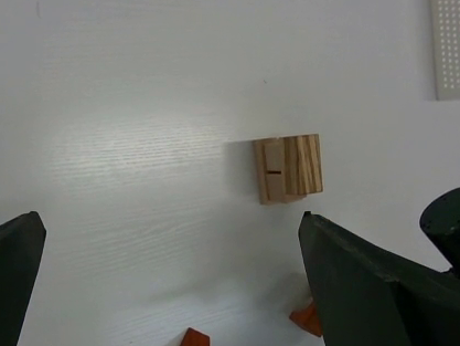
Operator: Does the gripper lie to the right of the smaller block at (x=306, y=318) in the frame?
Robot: no
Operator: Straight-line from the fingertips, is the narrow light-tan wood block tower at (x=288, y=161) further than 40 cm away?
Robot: no
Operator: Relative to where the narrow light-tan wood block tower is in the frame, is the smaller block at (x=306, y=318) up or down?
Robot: down
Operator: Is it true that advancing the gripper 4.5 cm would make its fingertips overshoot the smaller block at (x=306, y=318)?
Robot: no
